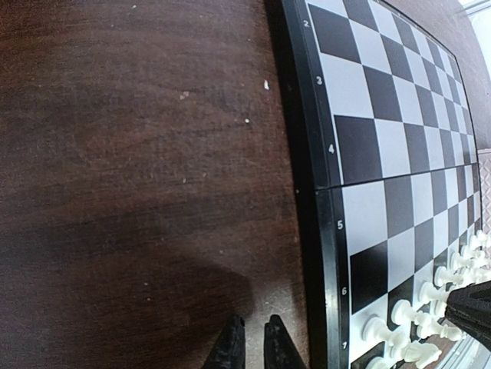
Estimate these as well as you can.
Q1. how far should the hand go to the side and up or down to be in front of the board at pixel [384, 154]
(in cm) Digits only. Use signs: + is right and down.
A1. (+6.9, -5.4)

Q2. alignment move for the white pawn at pixel [404, 314] (cm)? Digits only. Count right and down as positive.
A2. (+9.2, +3.4)

Q3. Ignoring left-right and up-down, how far ahead of the fingers along the gripper's axis is the board at pixel [384, 154] (cm)? Digits only.
A3. 6.0

Q4. Report the depth value at the white pawn at pixel [404, 314]. (in cm) Digits only.
A4. 12.7

